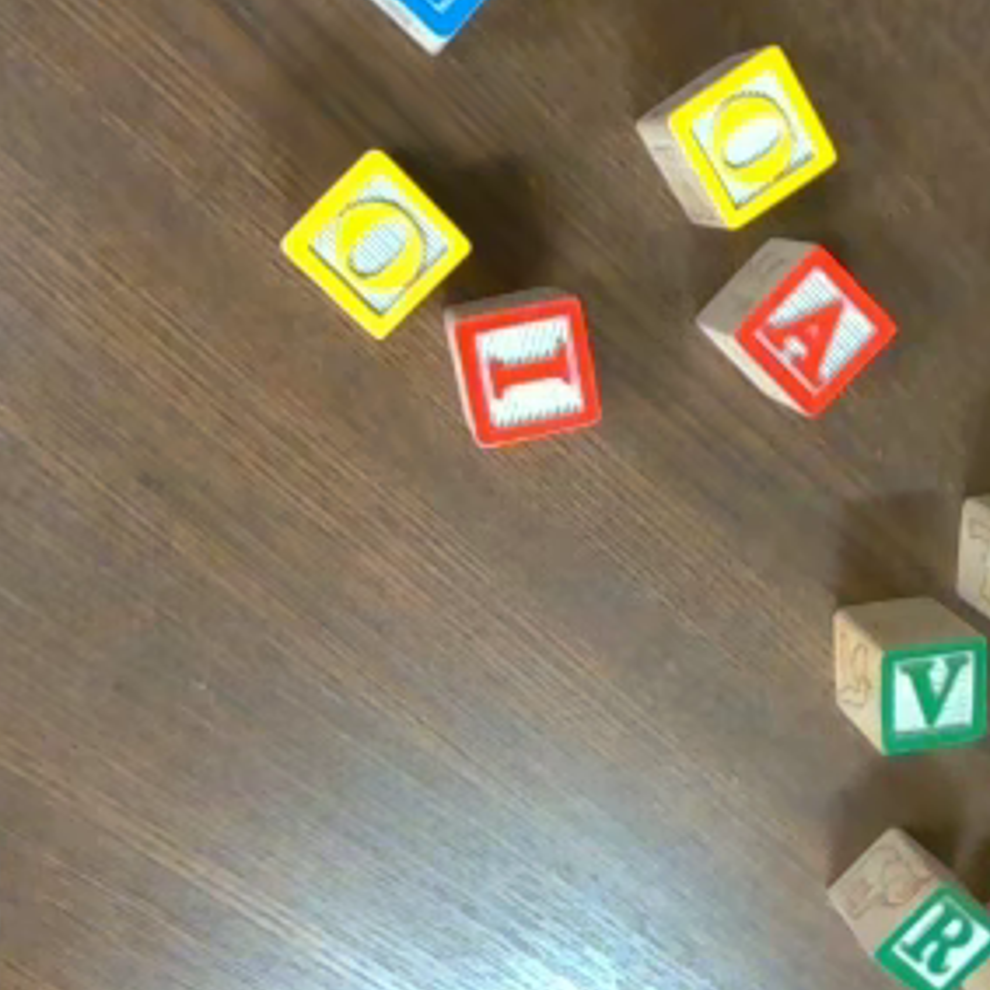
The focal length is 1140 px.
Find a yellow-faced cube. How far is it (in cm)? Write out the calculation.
Position in the image: (379, 246)
Edges: (326, 195), (425, 293)
Size in pixels = √((425 − 326)² + (293 − 195)²) = 139 px
True size ≈ 3.0 cm
Depth = focal length × true size ÷ size in pixels = 1140 × 3.0 ÷ 139 = 24.6 cm
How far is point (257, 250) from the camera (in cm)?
27.4
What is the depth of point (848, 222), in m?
0.296
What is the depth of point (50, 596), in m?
0.286
